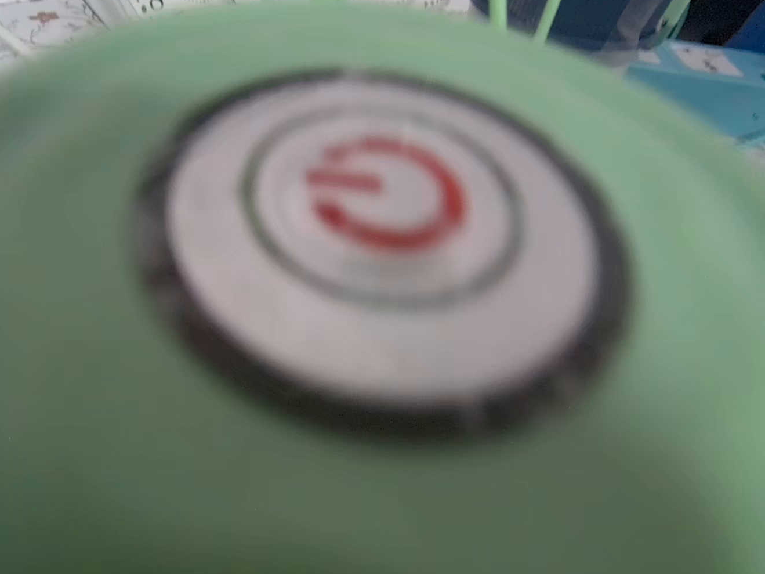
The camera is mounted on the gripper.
Advance the TCP 400 millimetres along its approach direction: would it remain short of the teal charger block? Format: JSON
Answer:
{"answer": false}
In which direction and by how much should the end effector translate sideways to align with the teal charger block, in mm? Format: JSON Positive means right.
Answer:
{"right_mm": 237}
In the wrist camera, up or down from the end effector centerline, how far is the teal charger block, in mm? Format: JSON Positive means up.
Answer:
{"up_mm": 85}
